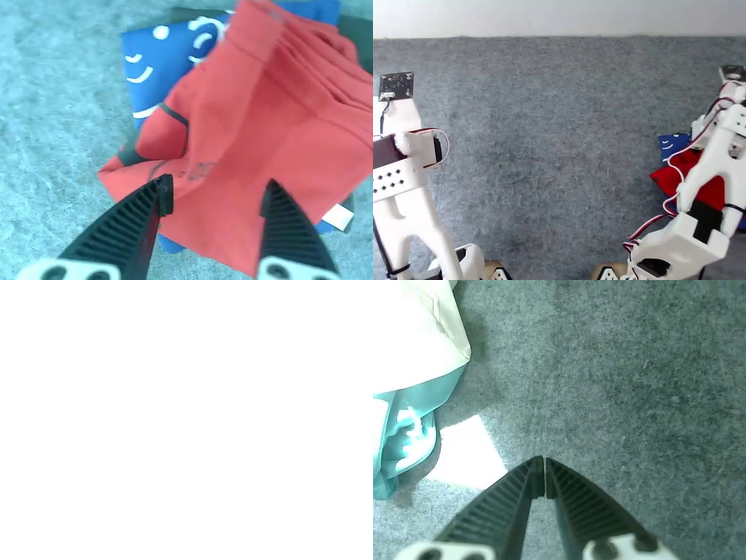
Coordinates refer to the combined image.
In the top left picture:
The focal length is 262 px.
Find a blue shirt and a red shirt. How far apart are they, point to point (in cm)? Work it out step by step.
Blue shirt: at (169, 52), depth ~ 17.2 cm
Red shirt: at (262, 135), depth ~ 17.5 cm
Difference in the image plane ~ 8.2 cm
Depth difference = 17.5 - 17.2 = 0.3 cm
Distance = sqrt(difference in the image plane**2 + depth difference**2) = sqrt(8.2**2 + 0.3**2) = 8.2 cm
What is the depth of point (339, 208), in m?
0.180
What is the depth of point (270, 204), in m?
0.108
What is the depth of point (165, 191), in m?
0.119
